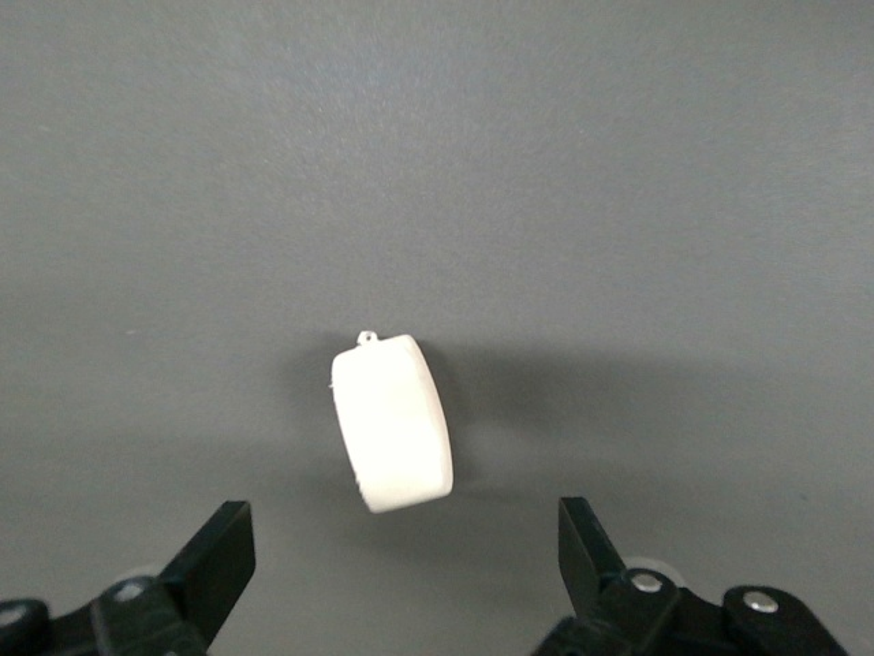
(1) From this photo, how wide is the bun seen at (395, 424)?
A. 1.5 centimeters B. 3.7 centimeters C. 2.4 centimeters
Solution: B. 3.7 centimeters
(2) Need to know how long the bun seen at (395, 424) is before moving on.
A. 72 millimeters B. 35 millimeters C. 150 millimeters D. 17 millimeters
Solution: A. 72 millimeters
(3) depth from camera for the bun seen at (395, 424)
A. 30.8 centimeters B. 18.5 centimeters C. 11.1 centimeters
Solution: B. 18.5 centimeters
